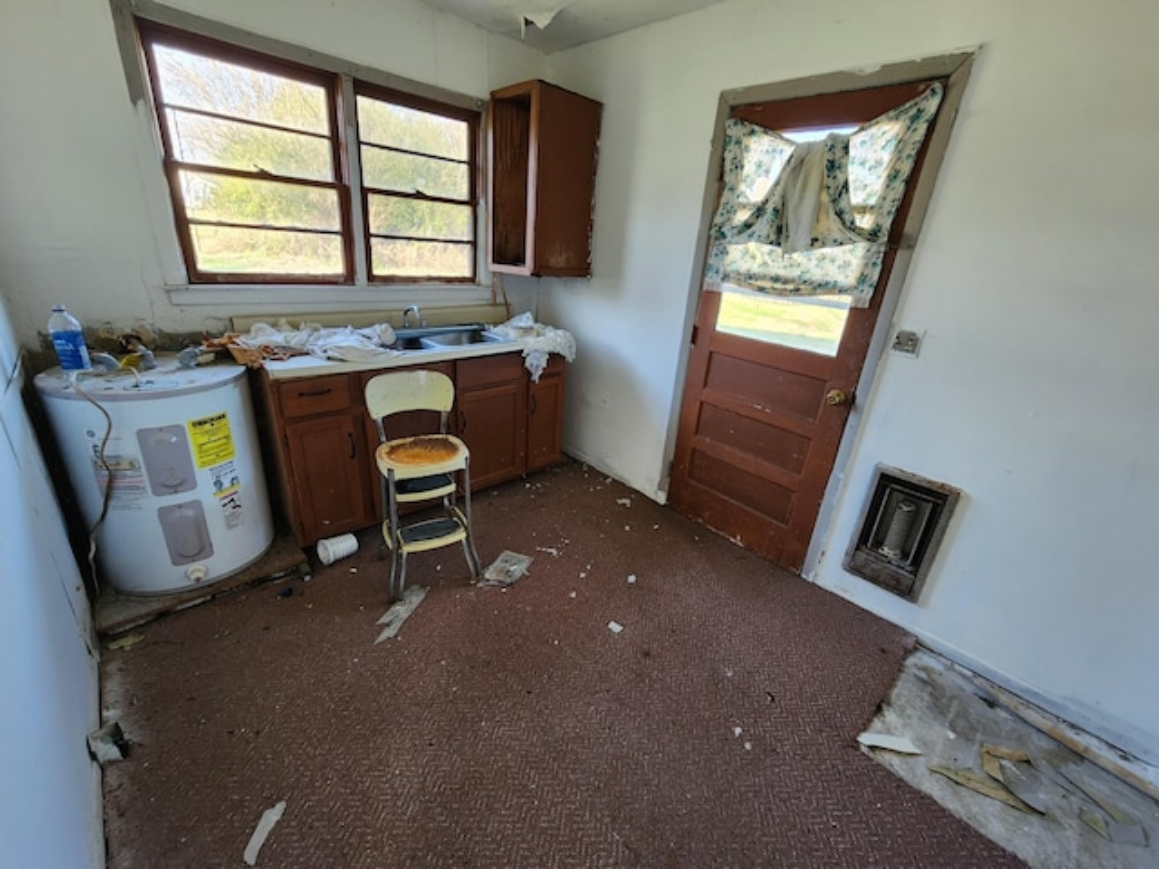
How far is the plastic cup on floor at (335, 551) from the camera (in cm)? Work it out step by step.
Endpoints: (316, 554), (359, 544)
Real span ≈ 20.5 cm
Span in the image = √((359 - 316)² + (554 - 544)²) = 44 px
Focal length ≈ 480 px
Depth = focal length · real span / span in the image = 480 · 20.5 / 44 = 223.6 cm
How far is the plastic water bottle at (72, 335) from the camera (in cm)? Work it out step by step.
Endpoints: (56, 306), (78, 372)
Real span ≈ 26.0 cm
Span in the image = √((78 - 56)² + (372 - 306)²) = 70 px
Depth = focal length · real span / span in the image = 480 · 26.0 / 70 = 178.3 cm
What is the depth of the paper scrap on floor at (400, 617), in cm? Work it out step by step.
Endpoints: (419, 585), (374, 643)
Real span ≈ 30.6 cm
Span in the image = √((419 - 374)² + (643 - 585)²) = 73 px
Depth = focal length · real span / span in the image = 480 · 30.6 / 73 = 201.2 cm
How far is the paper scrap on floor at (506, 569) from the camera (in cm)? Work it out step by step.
Endpoints: (483, 569), (528, 569)
Real span ≈ 21.6 cm
Span in the image = 528 - 483 = 45 px
Depth = focal length · real span / span in the image = 480 · 21.6 / 45 = 230.4 cm
